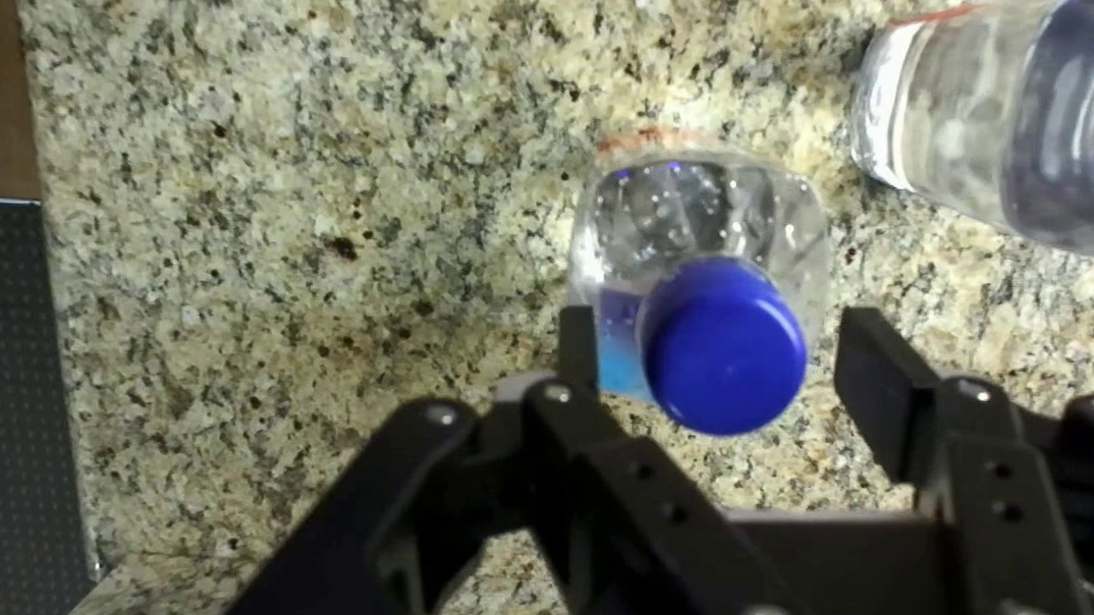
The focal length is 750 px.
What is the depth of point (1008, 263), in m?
0.312
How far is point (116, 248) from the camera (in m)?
0.320
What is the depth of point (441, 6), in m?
0.291
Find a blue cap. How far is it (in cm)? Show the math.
Position in the image: (722, 344)
Edges: (666, 279), (771, 419)
Size in pixels = √((771 − 666)² + (419 − 279)²) = 175 px
Physical size ≈ 3.2 cm
Distance from the camera = focal length × physical size / size in pixels = 750 × 3.2 / 175 = 13.7 cm
